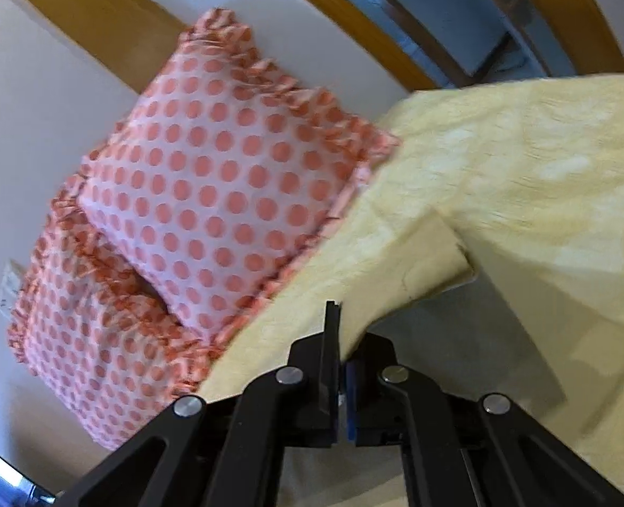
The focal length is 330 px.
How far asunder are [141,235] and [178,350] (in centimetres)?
21.3

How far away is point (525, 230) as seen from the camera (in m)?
0.15

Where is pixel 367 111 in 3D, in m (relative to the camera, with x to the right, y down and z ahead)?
(0.104, -0.275, 0.586)

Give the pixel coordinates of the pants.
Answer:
[412,266]

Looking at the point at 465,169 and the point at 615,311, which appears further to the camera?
the point at 465,169

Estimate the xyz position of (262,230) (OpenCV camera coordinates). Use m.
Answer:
(-0.064, -0.029, 0.417)

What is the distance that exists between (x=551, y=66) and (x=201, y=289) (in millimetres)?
1452

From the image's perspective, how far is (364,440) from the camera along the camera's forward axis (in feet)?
0.23

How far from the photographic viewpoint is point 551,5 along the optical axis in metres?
0.71

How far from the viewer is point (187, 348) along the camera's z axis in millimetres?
527

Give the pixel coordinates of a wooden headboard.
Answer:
(76,5)

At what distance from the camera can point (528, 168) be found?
0.18 metres

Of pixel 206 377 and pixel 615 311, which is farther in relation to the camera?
pixel 206 377

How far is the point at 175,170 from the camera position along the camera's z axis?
41.3cm

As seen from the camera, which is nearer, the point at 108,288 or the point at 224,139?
the point at 224,139

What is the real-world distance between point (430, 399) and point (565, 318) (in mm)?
88

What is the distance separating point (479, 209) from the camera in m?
0.20

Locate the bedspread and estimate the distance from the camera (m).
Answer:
[609, 201], 0.111 m

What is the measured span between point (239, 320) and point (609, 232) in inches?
17.44

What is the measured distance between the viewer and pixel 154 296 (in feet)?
1.93
